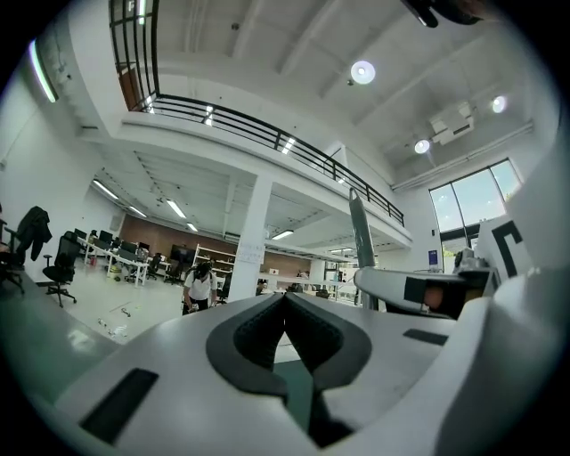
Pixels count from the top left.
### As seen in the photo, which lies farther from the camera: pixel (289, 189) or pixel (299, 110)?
Pixel (299, 110).

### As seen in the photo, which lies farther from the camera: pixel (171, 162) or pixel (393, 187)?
Pixel (393, 187).

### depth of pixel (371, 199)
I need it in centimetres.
320 cm.

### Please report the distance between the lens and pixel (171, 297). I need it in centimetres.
328 cm.

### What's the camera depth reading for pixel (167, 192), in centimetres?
291 cm.

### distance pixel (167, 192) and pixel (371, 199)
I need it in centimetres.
550 cm.

